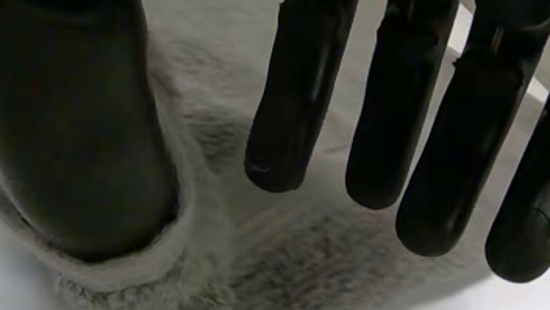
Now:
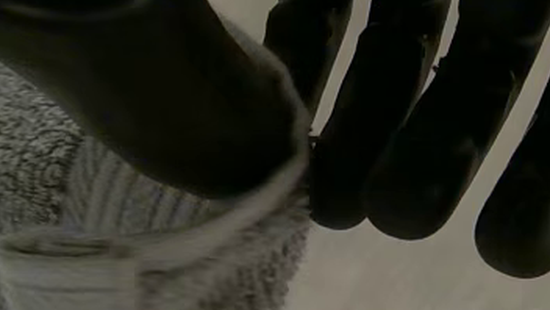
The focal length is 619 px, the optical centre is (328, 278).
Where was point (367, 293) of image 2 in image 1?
out of view
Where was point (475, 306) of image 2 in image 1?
out of view
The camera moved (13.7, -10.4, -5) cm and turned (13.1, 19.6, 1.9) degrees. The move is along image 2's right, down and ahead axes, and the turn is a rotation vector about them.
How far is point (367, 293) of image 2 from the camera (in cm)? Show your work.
In image 1: out of view, so can't triangulate
Depth by eye ≈ 68.1 cm
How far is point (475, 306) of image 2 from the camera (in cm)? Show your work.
In image 1: out of view, so can't triangulate
Depth by eye ≈ 65.4 cm
